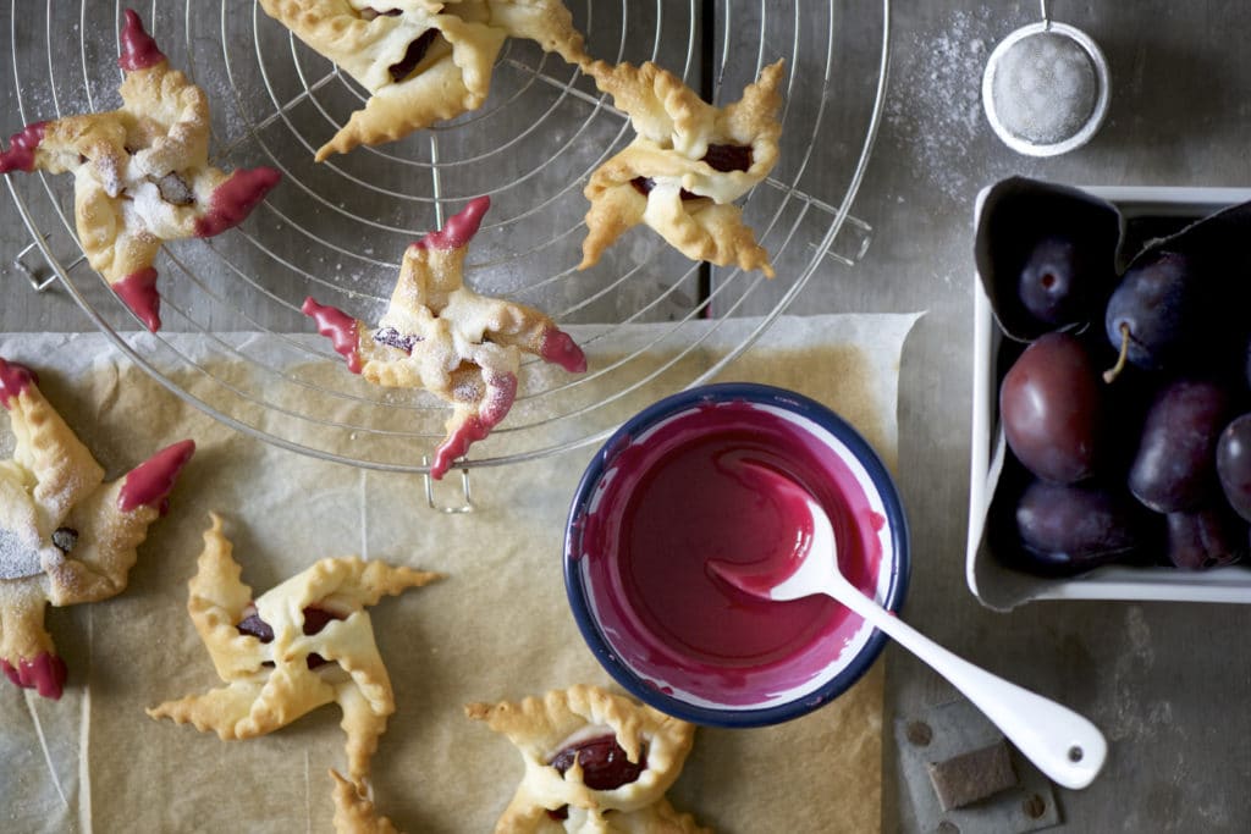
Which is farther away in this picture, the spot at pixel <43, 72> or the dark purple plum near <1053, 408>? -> spot at pixel <43, 72>
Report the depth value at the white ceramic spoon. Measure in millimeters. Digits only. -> 611
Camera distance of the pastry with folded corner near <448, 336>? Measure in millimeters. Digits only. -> 649
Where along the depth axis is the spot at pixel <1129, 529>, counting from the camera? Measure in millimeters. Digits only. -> 598
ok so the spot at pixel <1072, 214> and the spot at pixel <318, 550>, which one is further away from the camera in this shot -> spot at pixel <318, 550>
